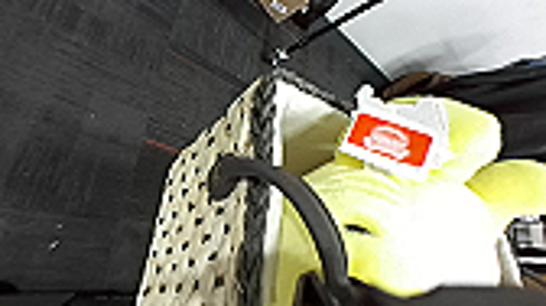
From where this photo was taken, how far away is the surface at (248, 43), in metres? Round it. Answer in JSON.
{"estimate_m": 1.16}
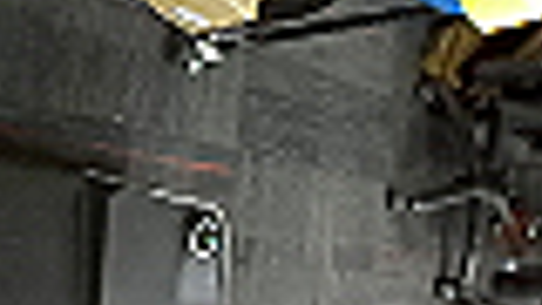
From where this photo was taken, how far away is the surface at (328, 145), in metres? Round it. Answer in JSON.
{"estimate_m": 1.59}
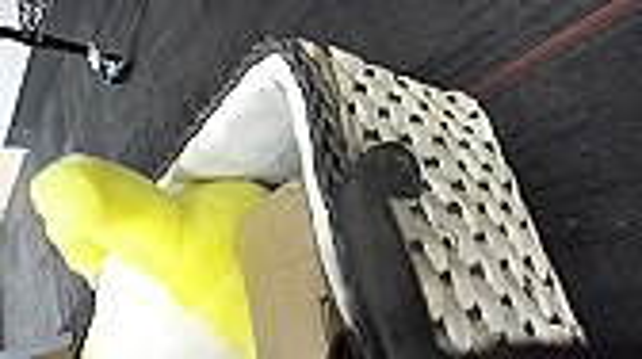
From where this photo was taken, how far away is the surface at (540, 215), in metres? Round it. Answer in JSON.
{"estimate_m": 0.67}
